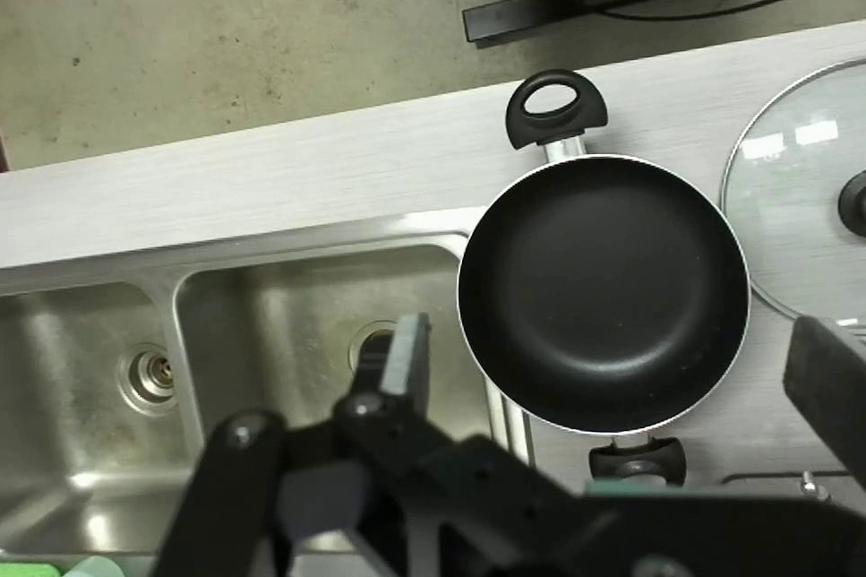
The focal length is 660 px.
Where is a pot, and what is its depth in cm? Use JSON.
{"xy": [607, 279], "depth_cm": 66.8}
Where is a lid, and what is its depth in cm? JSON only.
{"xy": [811, 254], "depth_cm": 62.0}
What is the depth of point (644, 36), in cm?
144.3
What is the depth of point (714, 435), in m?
0.681
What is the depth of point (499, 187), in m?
0.667
